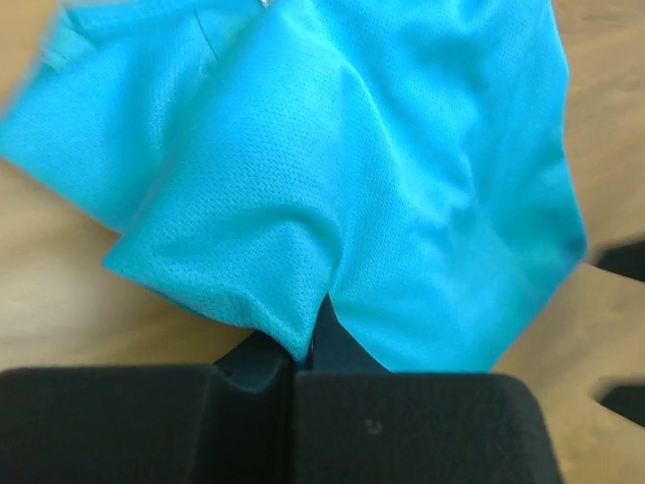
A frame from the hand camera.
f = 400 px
Estimate depth: the teal t-shirt located at (403, 181). (in mm)
164 mm
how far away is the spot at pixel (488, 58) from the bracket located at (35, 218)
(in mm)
I don't see the bracket anywhere in the frame.
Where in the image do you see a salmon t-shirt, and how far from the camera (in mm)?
I don't see a salmon t-shirt.
